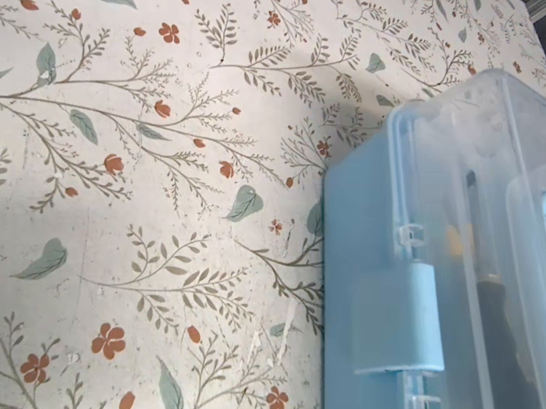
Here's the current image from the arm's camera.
Between the point at (62, 232) and the point at (65, 66), the one closer to the camera is the point at (62, 232).
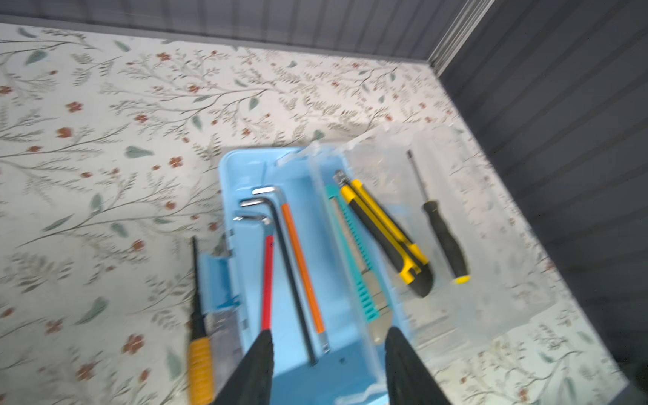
Between the point at (146, 30) and the point at (184, 195), the one closer to the camera is the point at (184, 195).
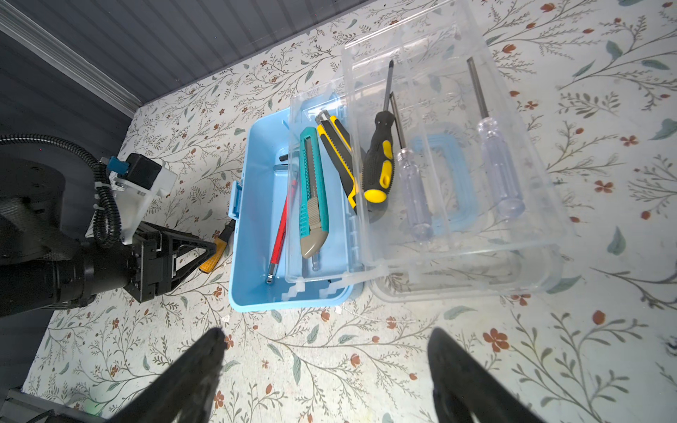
Between the point at (220, 296) and the point at (106, 78), the one closer to the camera is the point at (220, 296).
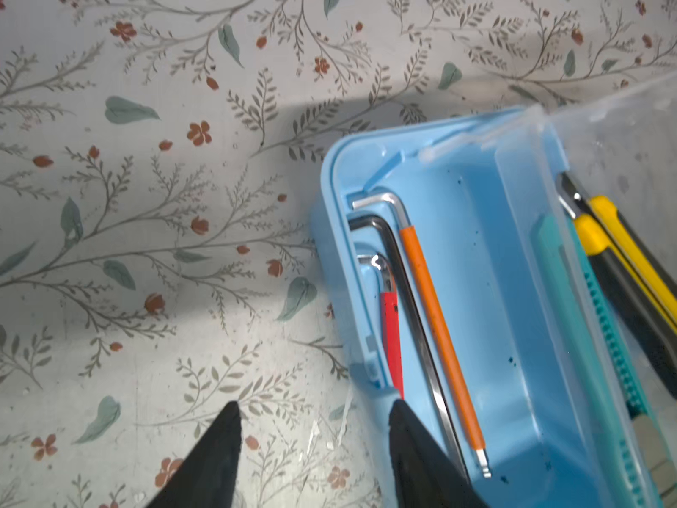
Between the point at (500, 82) and the point at (316, 40), the one closer to the camera is the point at (316, 40).
